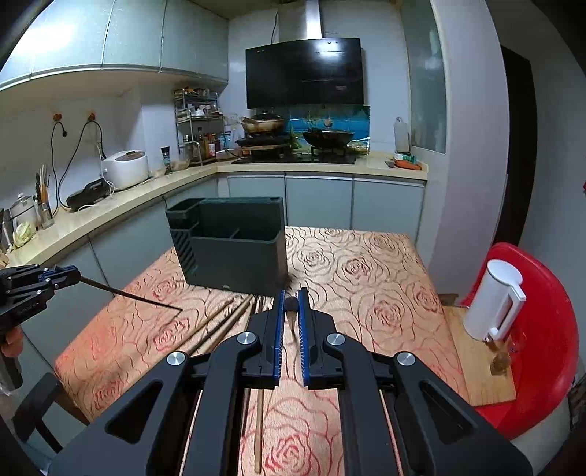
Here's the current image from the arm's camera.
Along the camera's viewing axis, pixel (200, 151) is 54 in out.
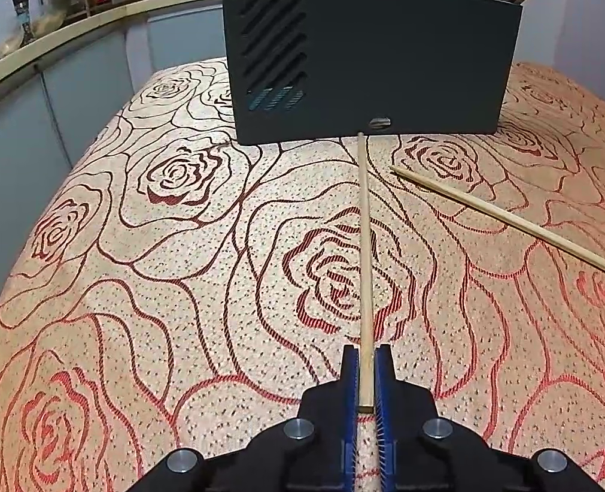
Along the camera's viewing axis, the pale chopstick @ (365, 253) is 7 in out.
